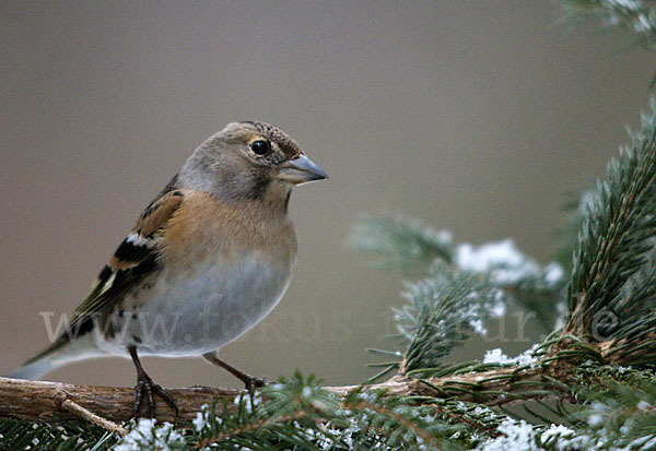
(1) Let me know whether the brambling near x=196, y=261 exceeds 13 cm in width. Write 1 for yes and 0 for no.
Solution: 0
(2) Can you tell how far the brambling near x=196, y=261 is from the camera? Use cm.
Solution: 30.6
